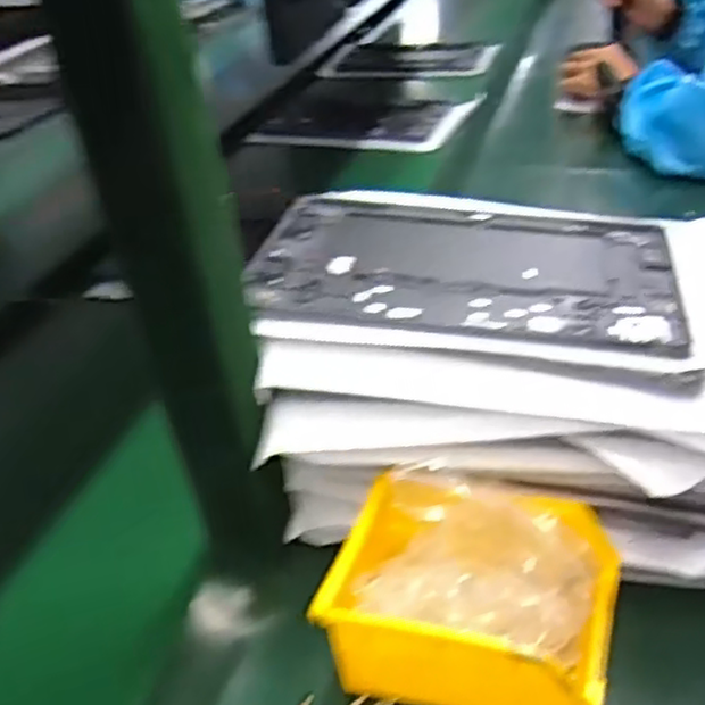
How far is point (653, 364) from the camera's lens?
1.407ft

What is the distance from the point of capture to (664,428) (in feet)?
1.367

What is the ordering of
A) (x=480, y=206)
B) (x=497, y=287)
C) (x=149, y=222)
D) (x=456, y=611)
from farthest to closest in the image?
(x=480, y=206), (x=497, y=287), (x=456, y=611), (x=149, y=222)

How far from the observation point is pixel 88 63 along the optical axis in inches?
14.19

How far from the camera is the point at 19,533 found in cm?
62.8

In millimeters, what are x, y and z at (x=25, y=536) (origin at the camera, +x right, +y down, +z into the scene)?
(-232, 134, 625)

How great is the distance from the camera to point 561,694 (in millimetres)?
365

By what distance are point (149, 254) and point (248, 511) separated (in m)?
0.155

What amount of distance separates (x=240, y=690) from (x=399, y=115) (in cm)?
100.8

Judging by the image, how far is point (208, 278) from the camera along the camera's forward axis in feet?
1.328

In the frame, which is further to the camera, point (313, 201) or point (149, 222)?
point (313, 201)

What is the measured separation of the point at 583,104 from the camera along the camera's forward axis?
3.955 ft

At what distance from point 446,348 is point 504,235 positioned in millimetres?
133

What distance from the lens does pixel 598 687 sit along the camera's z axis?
37.7cm

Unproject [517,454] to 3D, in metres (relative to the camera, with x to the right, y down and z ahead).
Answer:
(0.088, 0.054, 0.437)

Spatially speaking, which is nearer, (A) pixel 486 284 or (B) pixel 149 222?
(B) pixel 149 222

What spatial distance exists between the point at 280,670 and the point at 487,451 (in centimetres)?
16.1

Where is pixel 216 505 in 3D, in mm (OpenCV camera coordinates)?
(-74, 86, 474)

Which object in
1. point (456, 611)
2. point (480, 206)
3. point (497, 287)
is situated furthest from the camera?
point (480, 206)

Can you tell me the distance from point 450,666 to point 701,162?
0.762 meters

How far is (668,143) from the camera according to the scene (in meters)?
0.995

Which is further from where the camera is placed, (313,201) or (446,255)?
(313,201)

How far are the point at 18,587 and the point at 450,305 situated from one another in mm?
306
